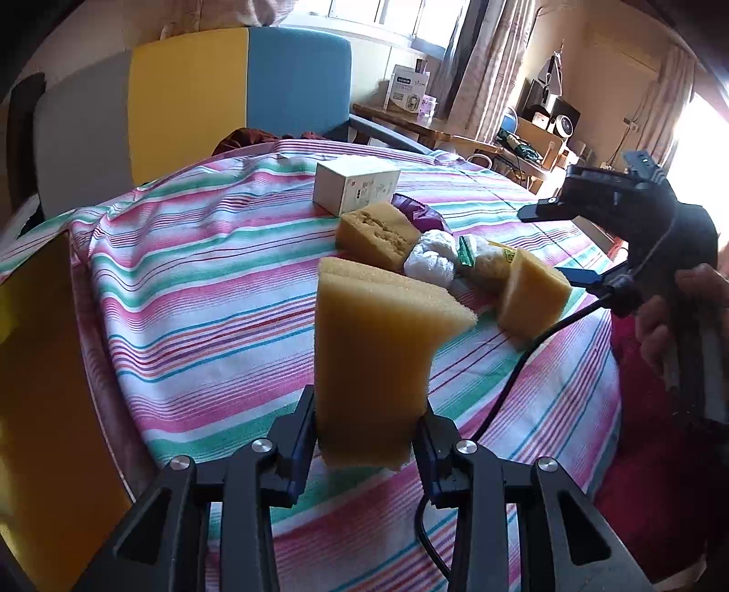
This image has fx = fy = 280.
Find the distance between pixel (418, 374) and the camera. [cm] -> 8.8
Estimate, in the real 3D scene, the distance from pixel (568, 437) to pixel (418, 374). [cm] -> 18.0
How far off is pixel (307, 91) from pixel (239, 440), in cm? -> 98.6
For the log: distance between pixel (191, 288) and pixel (313, 499), in cm? -> 17.3
Is the camera more than 18 centimeters away from pixel (313, 499)? -> no
